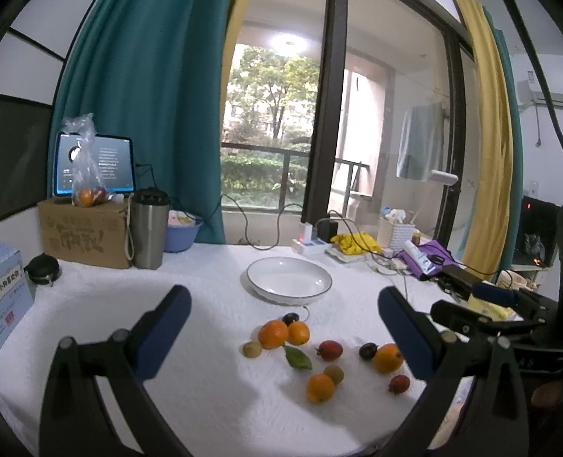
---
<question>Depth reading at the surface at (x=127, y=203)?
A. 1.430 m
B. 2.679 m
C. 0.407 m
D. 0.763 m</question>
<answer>C</answer>
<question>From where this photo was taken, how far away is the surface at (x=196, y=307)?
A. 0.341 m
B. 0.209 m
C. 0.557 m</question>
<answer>A</answer>
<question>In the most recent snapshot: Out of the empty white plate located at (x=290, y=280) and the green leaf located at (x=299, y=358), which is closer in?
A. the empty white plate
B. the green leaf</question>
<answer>B</answer>
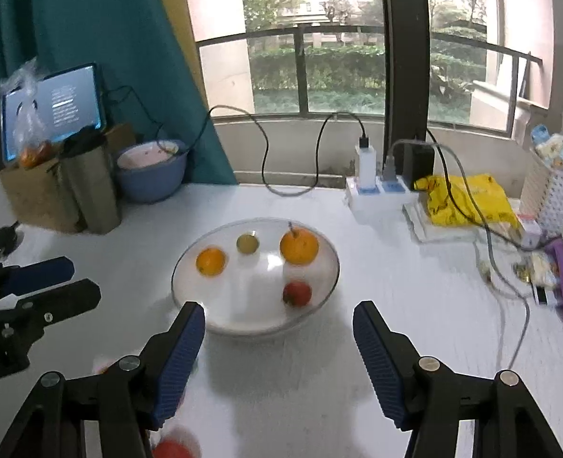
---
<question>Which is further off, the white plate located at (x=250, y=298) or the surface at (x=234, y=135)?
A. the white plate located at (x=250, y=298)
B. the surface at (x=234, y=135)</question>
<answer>B</answer>
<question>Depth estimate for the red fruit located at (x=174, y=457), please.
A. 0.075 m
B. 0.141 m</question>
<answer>B</answer>
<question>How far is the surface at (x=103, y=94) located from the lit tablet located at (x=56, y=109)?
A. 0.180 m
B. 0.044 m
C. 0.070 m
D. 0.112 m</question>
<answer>D</answer>
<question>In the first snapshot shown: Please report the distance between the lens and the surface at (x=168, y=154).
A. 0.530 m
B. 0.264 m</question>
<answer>A</answer>
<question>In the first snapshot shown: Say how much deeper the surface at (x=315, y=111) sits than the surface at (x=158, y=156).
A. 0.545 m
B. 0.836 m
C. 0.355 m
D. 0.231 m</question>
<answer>D</answer>
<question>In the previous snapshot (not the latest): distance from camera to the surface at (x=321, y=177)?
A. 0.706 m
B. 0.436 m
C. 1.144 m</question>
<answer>A</answer>
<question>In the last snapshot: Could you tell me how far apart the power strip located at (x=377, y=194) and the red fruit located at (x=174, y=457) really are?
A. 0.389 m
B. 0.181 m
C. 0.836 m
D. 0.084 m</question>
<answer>A</answer>
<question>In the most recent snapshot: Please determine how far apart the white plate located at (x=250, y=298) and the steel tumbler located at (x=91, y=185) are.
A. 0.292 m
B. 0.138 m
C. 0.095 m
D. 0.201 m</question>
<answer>A</answer>
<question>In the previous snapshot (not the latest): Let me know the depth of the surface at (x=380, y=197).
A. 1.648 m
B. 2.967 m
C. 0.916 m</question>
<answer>C</answer>
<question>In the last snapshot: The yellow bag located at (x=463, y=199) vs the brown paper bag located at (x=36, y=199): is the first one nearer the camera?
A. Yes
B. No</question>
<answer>A</answer>
